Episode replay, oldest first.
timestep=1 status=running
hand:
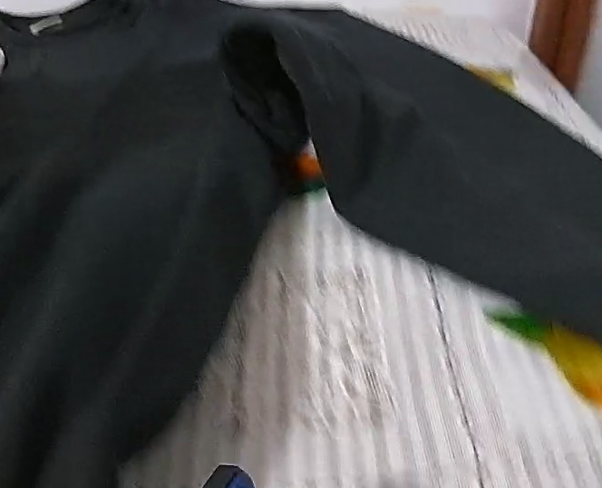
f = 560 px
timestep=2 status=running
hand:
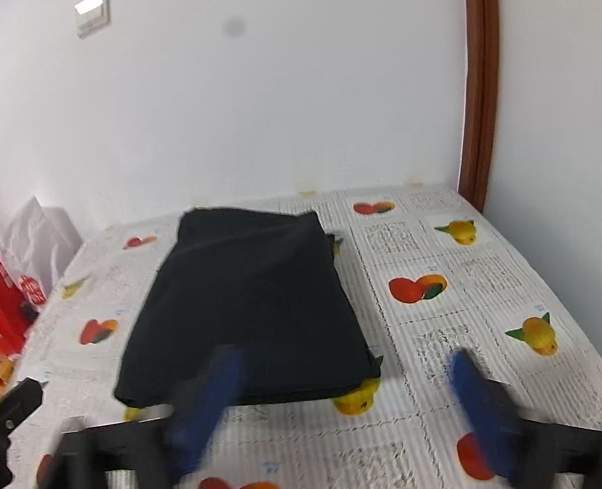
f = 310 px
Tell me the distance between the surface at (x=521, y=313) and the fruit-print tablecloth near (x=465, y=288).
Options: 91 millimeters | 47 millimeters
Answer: 91 millimeters
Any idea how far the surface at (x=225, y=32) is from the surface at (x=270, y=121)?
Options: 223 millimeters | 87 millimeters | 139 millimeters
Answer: 223 millimeters
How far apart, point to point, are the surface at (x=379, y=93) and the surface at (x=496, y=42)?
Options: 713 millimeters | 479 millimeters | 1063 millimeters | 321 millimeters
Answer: 321 millimeters
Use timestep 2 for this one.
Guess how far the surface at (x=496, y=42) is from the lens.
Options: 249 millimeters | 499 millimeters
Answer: 499 millimeters
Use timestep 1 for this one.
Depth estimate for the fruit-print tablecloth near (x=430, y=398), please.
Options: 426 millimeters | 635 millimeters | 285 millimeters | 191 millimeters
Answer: 191 millimeters
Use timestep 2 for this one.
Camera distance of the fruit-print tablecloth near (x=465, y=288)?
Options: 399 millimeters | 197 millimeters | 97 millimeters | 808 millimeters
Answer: 399 millimeters
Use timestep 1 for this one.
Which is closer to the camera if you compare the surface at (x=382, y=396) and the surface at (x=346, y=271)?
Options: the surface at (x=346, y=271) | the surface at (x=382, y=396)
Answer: the surface at (x=382, y=396)
